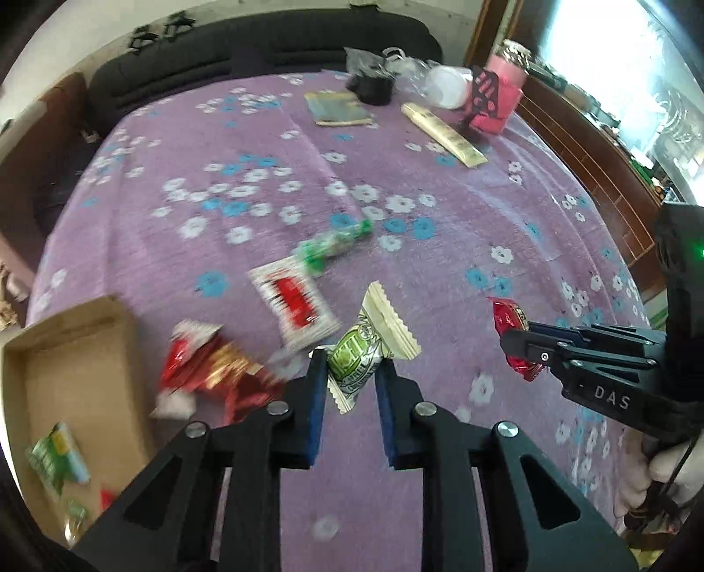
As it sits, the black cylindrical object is 5.0 cm tall.
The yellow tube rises 2.2 cm from the table.
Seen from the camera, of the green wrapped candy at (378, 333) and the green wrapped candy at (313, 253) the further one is the green wrapped candy at (313, 253).
